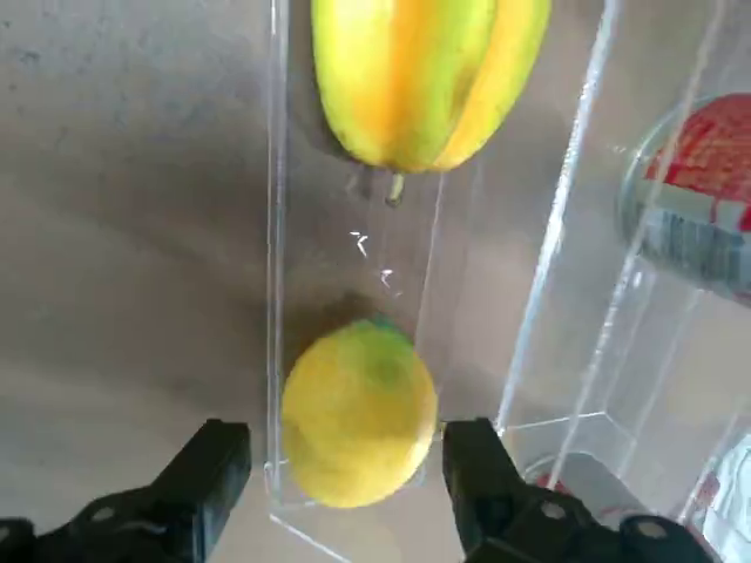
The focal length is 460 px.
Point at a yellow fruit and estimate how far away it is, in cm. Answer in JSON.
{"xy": [358, 413], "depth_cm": 15.8}
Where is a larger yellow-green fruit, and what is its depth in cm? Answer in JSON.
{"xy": [428, 70], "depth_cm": 11.8}
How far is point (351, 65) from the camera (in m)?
0.12
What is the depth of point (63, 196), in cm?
15.6
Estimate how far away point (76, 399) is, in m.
0.19
